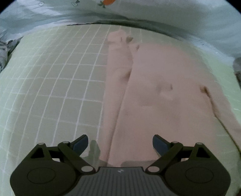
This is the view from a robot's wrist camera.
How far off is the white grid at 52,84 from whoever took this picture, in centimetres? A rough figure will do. about 21 cm
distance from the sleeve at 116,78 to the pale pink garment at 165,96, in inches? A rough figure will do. about 4 in
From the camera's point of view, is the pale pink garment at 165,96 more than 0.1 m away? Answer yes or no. yes
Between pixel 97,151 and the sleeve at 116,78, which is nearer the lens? pixel 97,151
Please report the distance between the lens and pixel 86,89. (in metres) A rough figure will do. about 0.21 m
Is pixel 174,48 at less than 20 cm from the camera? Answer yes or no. no
